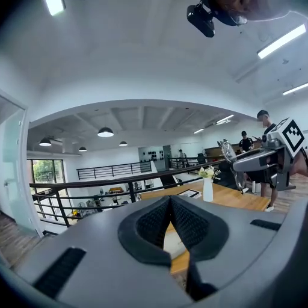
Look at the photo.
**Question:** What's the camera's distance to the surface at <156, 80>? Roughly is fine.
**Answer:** ~145 centimetres.

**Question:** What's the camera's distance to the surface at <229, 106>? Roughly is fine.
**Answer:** ~173 centimetres.

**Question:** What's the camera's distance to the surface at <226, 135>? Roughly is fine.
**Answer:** ~556 centimetres.

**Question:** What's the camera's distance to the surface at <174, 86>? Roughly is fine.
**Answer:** ~150 centimetres.

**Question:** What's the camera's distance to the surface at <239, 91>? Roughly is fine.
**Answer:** ~189 centimetres.

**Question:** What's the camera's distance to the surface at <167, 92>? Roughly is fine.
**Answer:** ~147 centimetres.

